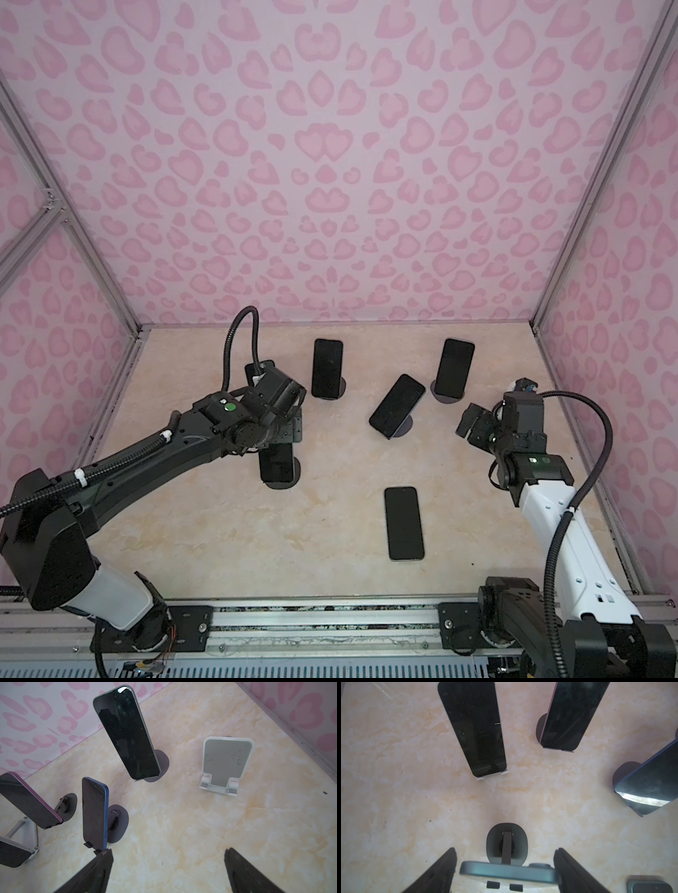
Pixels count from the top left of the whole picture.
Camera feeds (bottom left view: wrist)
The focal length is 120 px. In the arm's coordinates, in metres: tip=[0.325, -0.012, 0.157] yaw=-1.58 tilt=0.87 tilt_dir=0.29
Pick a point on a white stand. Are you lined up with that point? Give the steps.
White stand: at (226, 764)
Spot straight below the gripper: (192, 843)
Gap right in the picture ≈ 0.072 m
Gap up in the picture ≈ 0.111 m
Picture right, in the arm's axes = (cos(yaw), sin(yaw)) = (cos(-1.58), sin(-1.58)) = (-0.009, -1.000)
Picture up, in the arm's axes = (-sin(yaw), cos(yaw)) = (1.000, -0.009)
Move = gap right * picture right + gap up * picture up = 0.072 * (-0.009, -1.000) + 0.111 * (1.000, -0.009) = (0.110, -0.073) m
Goal = tip + move = (0.325, -0.012) + (0.110, -0.073) = (0.435, -0.085) m
Distance to move = sqrt(0.110^2 + (-0.073)^2) = 0.132 m
Lined up (within 0.02 m)? 0.132 >= 0.02, so no
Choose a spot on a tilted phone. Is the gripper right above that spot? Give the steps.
Tilted phone: at (95, 813)
Spot straight below the gripper: (192, 843)
Gap right in the picture ≈ -0.179 m
Gap up in the picture ≈ 0.053 m
Picture right, in the arm's axes = (cos(yaw), sin(yaw)) = (cos(-1.58), sin(-1.58)) = (-0.009, -1.000)
Picture up, in the arm's axes = (-sin(yaw), cos(yaw)) = (1.000, -0.009)
Move = gap right * picture right + gap up * picture up = -0.179 * (-0.009, -1.000) + 0.053 * (1.000, -0.009) = (0.055, 0.179) m
Goal = tip + move = (0.325, -0.012) + (0.055, 0.179) = (0.380, 0.167) m
Distance to move = sqrt(0.055^2 + 0.179^2) = 0.187 m
Lined up (within 0.02 m)? 0.187 >= 0.02, so no
